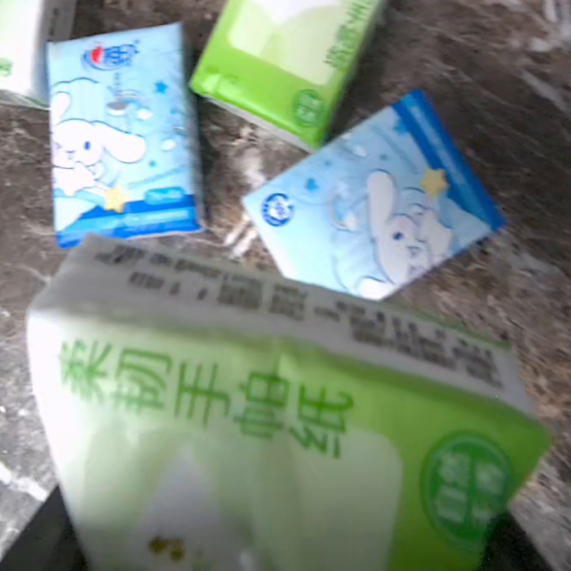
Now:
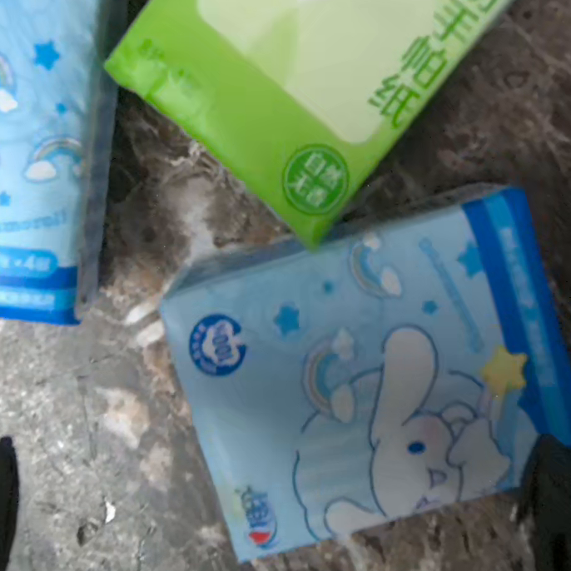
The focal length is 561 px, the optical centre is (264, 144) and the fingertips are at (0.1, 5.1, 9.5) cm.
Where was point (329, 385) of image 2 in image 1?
[341, 213]
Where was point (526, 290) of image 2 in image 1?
[433, 135]
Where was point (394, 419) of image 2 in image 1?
[381, 222]
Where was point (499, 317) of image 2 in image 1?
[422, 153]
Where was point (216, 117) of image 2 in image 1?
[250, 93]
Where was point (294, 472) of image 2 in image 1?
[334, 268]
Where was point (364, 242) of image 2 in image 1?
[342, 138]
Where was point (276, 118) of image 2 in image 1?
[280, 83]
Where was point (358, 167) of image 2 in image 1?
[327, 96]
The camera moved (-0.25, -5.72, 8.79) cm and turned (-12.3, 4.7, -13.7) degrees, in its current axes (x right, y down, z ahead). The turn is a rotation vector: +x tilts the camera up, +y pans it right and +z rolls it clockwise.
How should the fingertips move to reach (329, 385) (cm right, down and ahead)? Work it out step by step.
Same point in image 1: (341, 213)
Lens distortion: small
Without the rotation = (341, 213) rotated by (12.3, -4.7, 13.7) degrees = (291, 104)
Parallax in y = 104 - 385 = -281 px
Pixels from centre = 104 - 144 = -40 px
Depth = (focal length * move down - pixels from centre * move ahead) / parallax = (561 * (-5.72) - (-40) * 8.79) / (-281) = (-3208.92 - (-351.6)) / (-281) = -2857.32 / (-281) = 10.2 cm
Right of the camera ~ 1.2 cm
Down from the camera ~ 4.1 cm
Offset = (right, down, depth) - fingertips = (1.2, 4.1, 10.2) - (0.1, 5.1, 9.5) = (1.1, -1.0, 0.7) cm
Would the fingertips close on that exact spot? maybe
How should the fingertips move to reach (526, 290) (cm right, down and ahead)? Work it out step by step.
Same point in image 1: (433, 135)
Lens distortion: small
Without the rotation = (433, 135) rotated by (12.3, -4.7, 13.7) degrees = (399, 50)
Parallax in y = 50 - 290 = -240 px
Pixels from centre = 50 - 144 = -94 px
Depth = (focal length * move down - pixels from centre * move ahead) / parallax = (561 * (-5.72) - (-94) * 8.79) / (-240) = (-3208.92 - (-826.26)) / (-240) = -2382.66 / (-240) = 9.9 cm
Right of the camera ~ 4.6 cm
Down from the camera ~ 2.4 cm
Offset = (right, down, depth) - fingertips = (4.6, 2.4, 9.9) - (0.1, 5.1, 9.5) = (4.5, -2.7, 0.4) cm
Would the fingertips close on that exact spot? no
